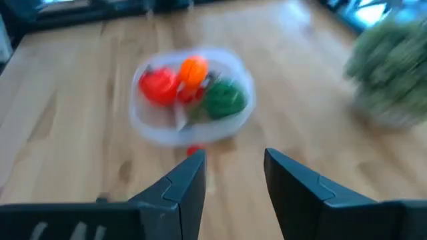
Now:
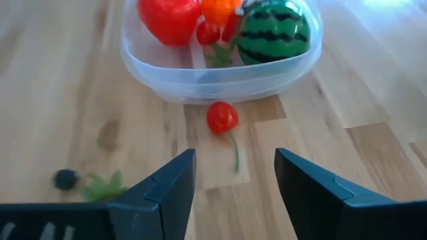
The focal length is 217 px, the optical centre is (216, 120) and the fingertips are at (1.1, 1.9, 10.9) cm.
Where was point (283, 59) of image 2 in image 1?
[231, 114]
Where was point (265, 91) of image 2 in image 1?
[223, 134]
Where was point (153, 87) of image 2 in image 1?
[151, 138]
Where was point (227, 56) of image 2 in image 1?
[198, 111]
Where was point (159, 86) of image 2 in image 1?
[155, 137]
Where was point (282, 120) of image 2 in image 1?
[236, 152]
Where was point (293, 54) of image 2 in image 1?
[236, 111]
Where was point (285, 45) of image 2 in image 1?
[230, 107]
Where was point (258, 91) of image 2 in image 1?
[218, 134]
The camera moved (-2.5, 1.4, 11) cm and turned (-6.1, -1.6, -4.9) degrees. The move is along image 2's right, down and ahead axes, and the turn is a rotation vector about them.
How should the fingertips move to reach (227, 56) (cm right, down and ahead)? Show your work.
In image 1: (198, 111)
Lens distortion: small
Without the rotation = (198, 111) rotated by (6.1, 1.6, 4.9) degrees = (206, 86)
Parallax in y = 86 - 56 = 30 px
Pixels from centre = 86 - 120 = -34 px
Depth = (focal length * move down - pixels from centre * move ahead) / parallax = (217 * 1.4 - (-34) * 11) / 30 = (303.8 - (-374)) / 30 = 677.8 / 30 = 22.6 cm
Right of the camera = (x - centre x) * depth / focal length = (227 - 216) * 22.6 / 217 = 1.1 cm
Down from the camera = (y - centre y) * depth / focal length = (56 - 120) * 22.6 / 217 = -6.7 cm
From the fingertips = (right, down, depth) - fingertips = (1.1, -6.7, 22.6) - (1.1, 1.9, 10.9) = (0.0, -8.6, 11.7) cm
Would closing now pinch that exact spot? no
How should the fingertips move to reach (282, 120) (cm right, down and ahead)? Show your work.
In image 1: (236, 152)
Lens distortion: small
Without the rotation = (236, 152) rotated by (6.1, 1.6, 4.9) degrees = (240, 131)
Parallax in x = 240 - 282 = -42 px
Pixels from centre = 240 - 216 = 24 px
Depth = (focal length * move right - pixels from centre * move ahead) / parallax = (217 * (-2.5) - 24 * 11) / (-42) = (-542.5 - 264) / (-42) = -806.5 / (-42) = 19.2 cm
Right of the camera = (x - centre x) * depth / focal length = (282 - 216) * 19.2 / 217 = 5.8 cm
Down from the camera = (y - centre y) * depth / focal length = (120 - 120) * 19.2 / 217 = 0.0 cm
From the fingertips = (right, down, depth) - fingertips = (5.8, 0.0, 19.2) - (1.1, 1.9, 10.9) = (4.7, -1.9, 8.3) cm
Would closing now pinch that exact spot? no
